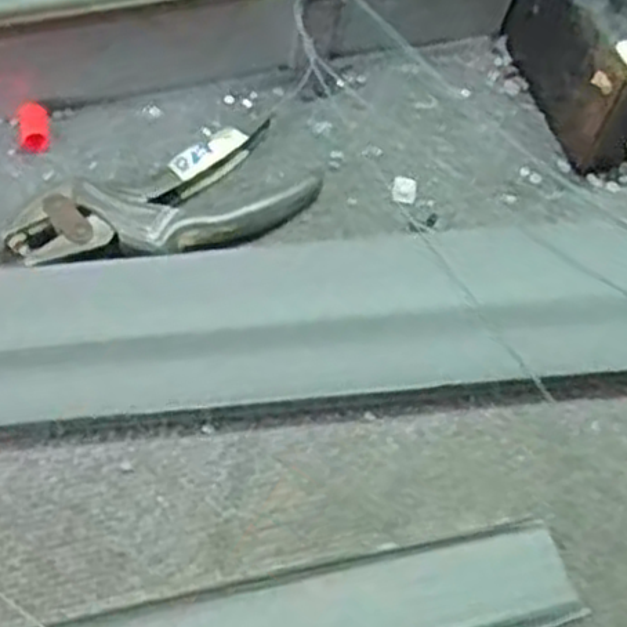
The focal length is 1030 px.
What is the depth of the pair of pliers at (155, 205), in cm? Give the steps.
Edge pixels: (2, 240), (321, 181)
Real size parallel to the image plane ≈ 18.0 cm
Size in the image = √((321 - 2)² + (240 - 181)²) = 324 px
Distance from the camera = focal length × real size / size in the image = 1030 × 18.0 / 324 = 57.2 cm
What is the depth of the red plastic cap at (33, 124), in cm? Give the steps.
Edge pixels: (33, 101), (33, 152)
Real size parallel to the image plane ≈ 3.0 cm
Size in the image = 152 - 101 = 51 px
Distance from the camera = focal length × real size / size in the image = 1030 × 3.0 / 51 = 60.6 cm
